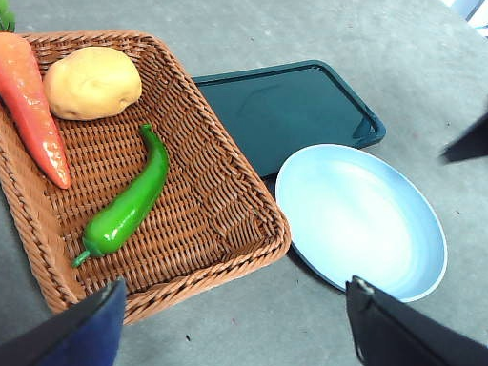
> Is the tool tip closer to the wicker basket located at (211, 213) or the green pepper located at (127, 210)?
The green pepper.
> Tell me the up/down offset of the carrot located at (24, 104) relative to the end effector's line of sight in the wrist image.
Up: 0.9 inches.
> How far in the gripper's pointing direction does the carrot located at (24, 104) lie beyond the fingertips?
10.0 inches.
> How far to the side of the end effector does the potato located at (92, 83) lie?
Left: 5.1 inches.
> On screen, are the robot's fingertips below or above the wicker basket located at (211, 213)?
Below.
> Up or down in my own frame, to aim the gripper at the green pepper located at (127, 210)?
Down.
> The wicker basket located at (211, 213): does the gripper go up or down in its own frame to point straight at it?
Down.
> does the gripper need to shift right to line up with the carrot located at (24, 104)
No.
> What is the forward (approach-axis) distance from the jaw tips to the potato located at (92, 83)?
11.4 inches.
